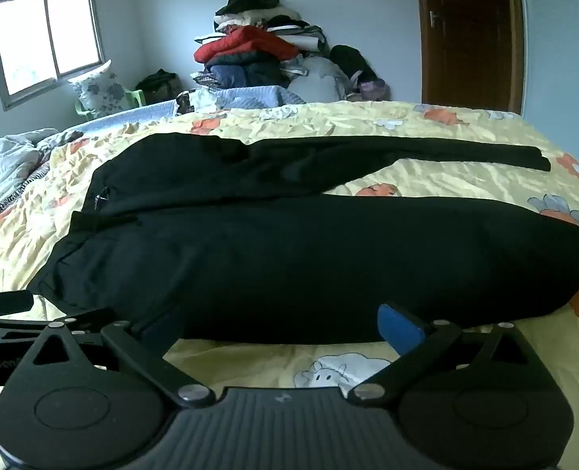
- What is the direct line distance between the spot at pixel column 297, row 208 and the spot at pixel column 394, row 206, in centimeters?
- It's about 9.7 centimeters.
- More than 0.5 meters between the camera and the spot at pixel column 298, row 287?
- No.
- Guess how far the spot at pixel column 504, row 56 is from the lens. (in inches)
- It's about 63.2 inches away.
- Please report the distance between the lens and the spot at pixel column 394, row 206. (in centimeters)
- I'd estimate 28.1 centimeters.
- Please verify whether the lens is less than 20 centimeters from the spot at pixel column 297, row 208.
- No.
